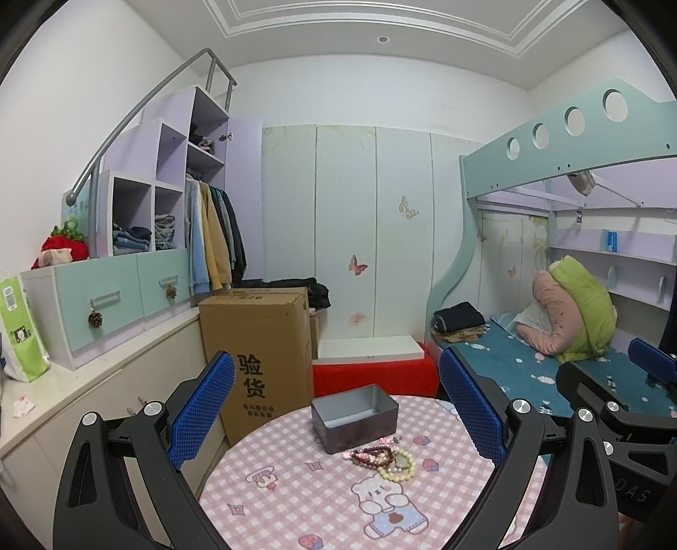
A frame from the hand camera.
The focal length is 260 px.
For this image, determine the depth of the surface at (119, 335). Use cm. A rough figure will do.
That's 65 centimeters.
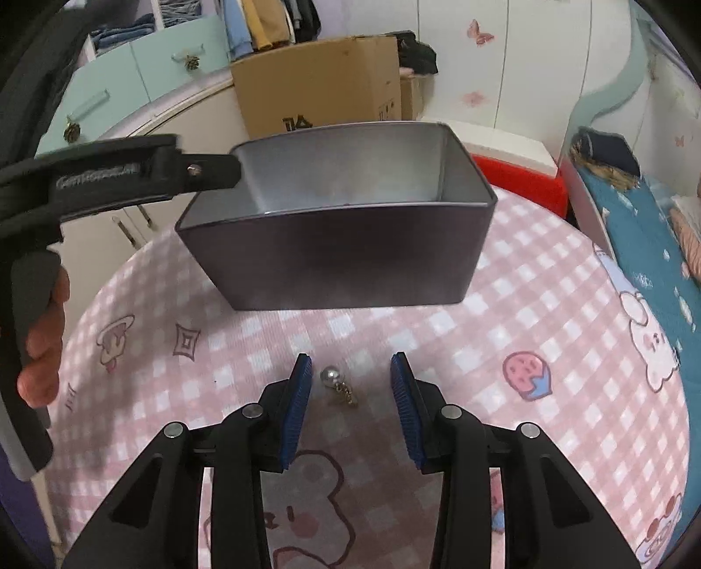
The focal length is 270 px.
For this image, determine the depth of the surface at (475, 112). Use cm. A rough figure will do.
That's 100 centimeters.
